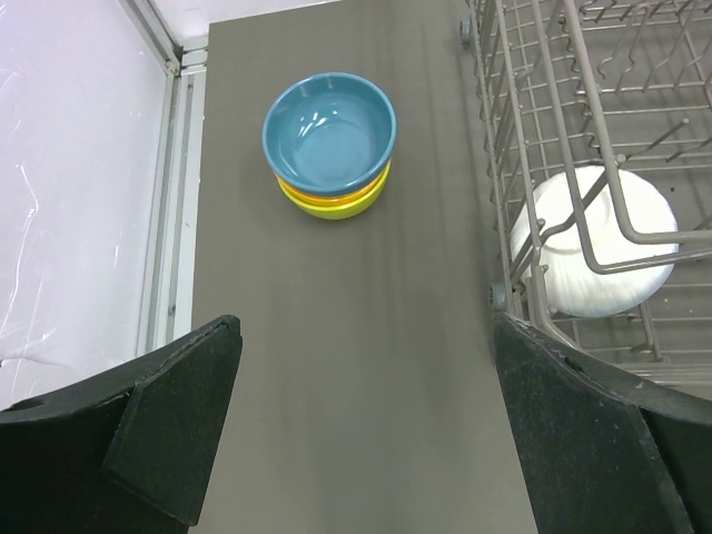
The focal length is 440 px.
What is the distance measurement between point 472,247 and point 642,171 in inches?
7.54

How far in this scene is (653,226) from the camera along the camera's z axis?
289 mm

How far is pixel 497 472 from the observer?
1.147 ft

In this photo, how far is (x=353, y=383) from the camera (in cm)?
39.0

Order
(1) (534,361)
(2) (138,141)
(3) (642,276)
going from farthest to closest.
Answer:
1. (2) (138,141)
2. (3) (642,276)
3. (1) (534,361)

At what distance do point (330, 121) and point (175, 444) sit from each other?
358 millimetres

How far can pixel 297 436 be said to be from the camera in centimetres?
37.8

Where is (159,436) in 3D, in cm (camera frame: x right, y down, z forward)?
(-4.4, 3.6, 9.3)

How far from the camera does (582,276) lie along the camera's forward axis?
297 mm

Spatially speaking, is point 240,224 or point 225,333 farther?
point 240,224

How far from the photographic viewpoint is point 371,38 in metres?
0.55

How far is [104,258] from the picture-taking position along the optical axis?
44.7cm

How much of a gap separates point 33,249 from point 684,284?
22.38 inches

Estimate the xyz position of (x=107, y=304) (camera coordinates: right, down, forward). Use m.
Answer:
(-0.262, 0.038, 0.444)

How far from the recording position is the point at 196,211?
0.49 metres

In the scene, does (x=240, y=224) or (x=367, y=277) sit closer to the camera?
(x=367, y=277)

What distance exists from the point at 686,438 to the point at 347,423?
34.4 cm
